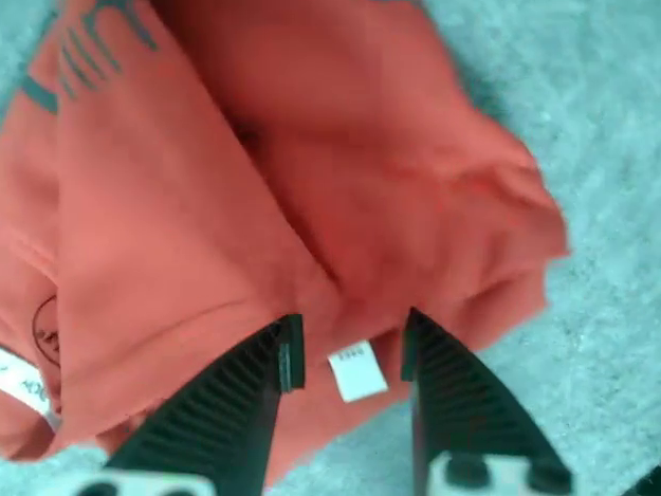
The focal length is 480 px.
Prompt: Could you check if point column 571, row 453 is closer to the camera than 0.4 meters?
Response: Yes.

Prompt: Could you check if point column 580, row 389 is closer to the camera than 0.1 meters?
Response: No.

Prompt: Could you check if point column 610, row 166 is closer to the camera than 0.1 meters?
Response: No.

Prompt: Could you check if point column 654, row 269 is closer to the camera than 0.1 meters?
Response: No.

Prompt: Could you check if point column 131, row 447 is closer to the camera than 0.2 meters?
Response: Yes.

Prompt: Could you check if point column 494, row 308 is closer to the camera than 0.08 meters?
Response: No.

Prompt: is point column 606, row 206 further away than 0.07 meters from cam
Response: Yes.

